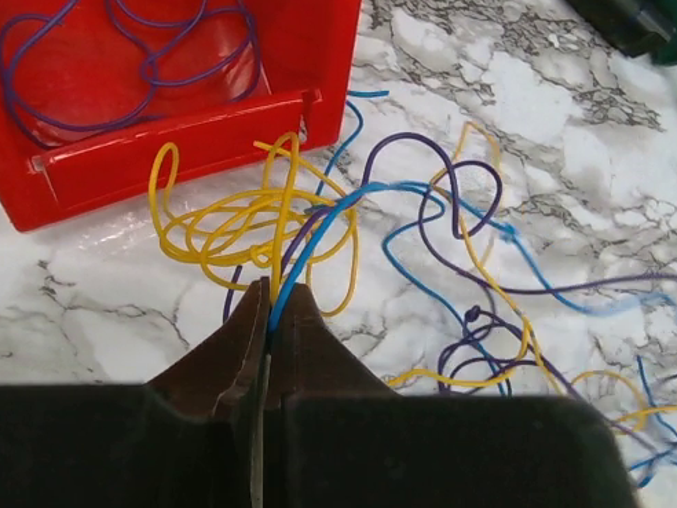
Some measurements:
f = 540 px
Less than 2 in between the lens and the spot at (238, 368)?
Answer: nope
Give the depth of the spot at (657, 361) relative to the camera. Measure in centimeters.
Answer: 32.1 cm
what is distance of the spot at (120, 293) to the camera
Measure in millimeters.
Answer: 206 mm
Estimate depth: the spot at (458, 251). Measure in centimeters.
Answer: 26.8 cm
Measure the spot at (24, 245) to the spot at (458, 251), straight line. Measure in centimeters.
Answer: 19.1 cm
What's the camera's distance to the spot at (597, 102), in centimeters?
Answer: 30.7 cm
